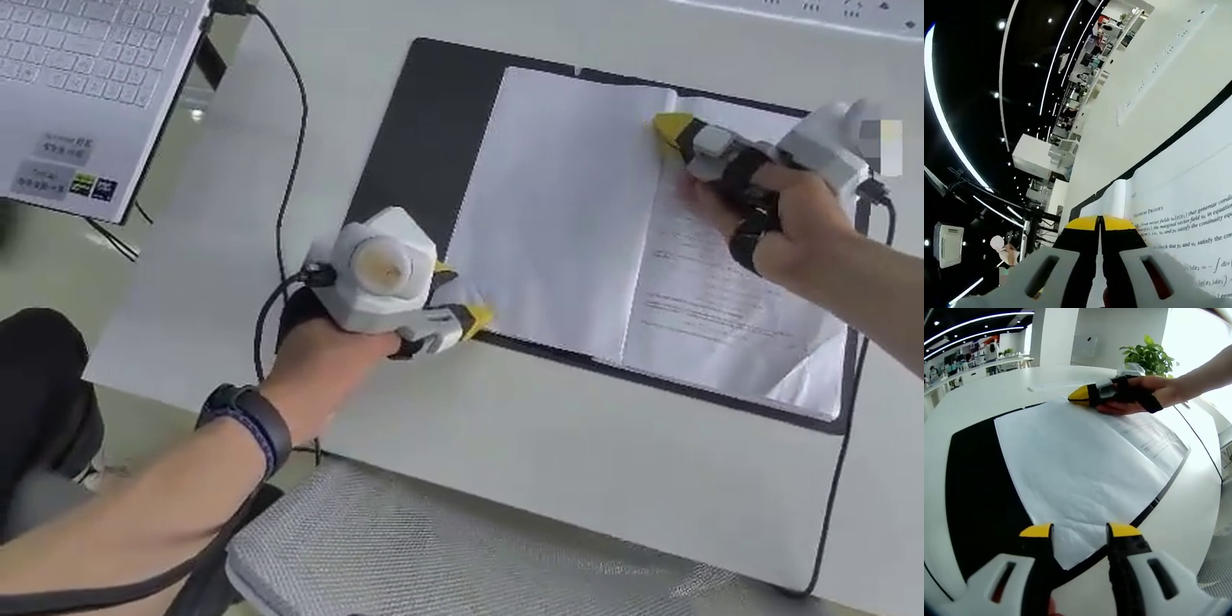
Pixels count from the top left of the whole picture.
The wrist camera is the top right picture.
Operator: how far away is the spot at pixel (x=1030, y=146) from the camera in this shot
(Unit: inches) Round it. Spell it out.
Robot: one hundred eighty-four inches
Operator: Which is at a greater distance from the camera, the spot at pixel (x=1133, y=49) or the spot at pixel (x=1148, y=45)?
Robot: the spot at pixel (x=1133, y=49)
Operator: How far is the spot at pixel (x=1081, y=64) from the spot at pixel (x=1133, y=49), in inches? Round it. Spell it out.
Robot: two hundred eight inches
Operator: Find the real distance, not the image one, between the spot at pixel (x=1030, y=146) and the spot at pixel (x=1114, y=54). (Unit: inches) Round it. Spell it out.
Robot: one hundred fifty-seven inches
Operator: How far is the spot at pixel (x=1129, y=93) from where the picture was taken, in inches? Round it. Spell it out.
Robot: nine inches
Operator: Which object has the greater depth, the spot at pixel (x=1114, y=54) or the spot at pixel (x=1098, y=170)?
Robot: the spot at pixel (x=1114, y=54)
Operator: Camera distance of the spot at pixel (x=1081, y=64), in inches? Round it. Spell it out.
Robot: one hundred eighty inches
